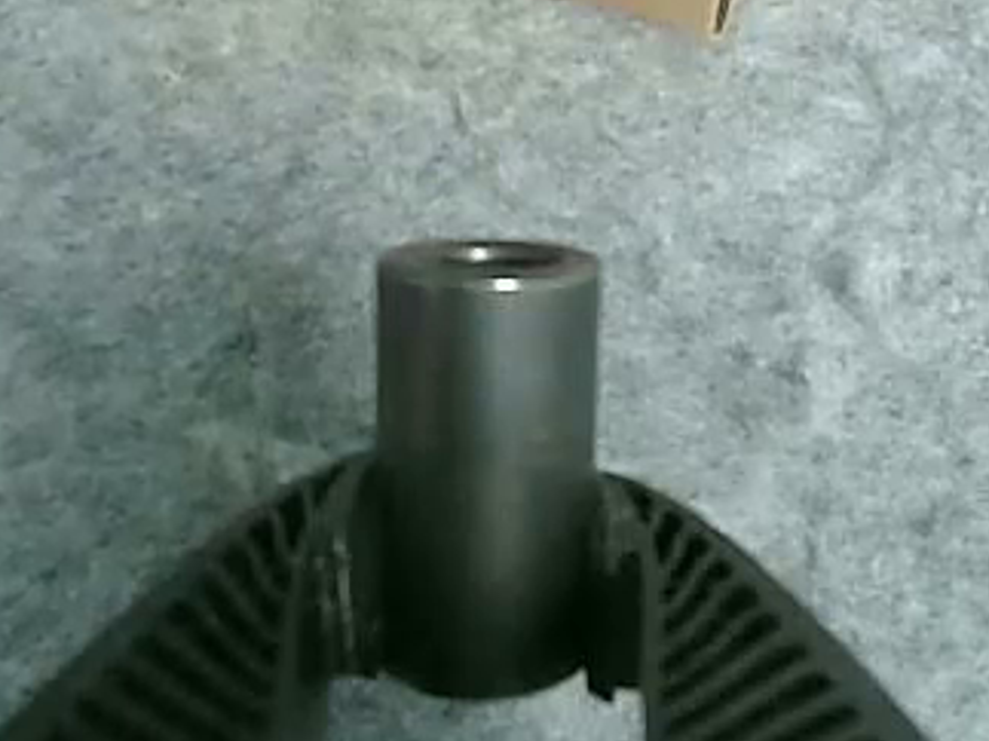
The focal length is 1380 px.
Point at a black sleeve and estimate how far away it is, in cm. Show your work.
Pixel: (485, 457)
Opposite edges: (483, 699), (490, 240)
Size in the image = √((490 − 483)² + (699 − 240)²) = 459 px
Actual size ≈ 3.8 cm
Distance from the camera = focal length × actual size / size in the image = 1380 × 3.8 / 459 = 11.4 cm
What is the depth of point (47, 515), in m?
0.186
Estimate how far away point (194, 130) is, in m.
0.223
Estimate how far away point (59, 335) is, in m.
0.201
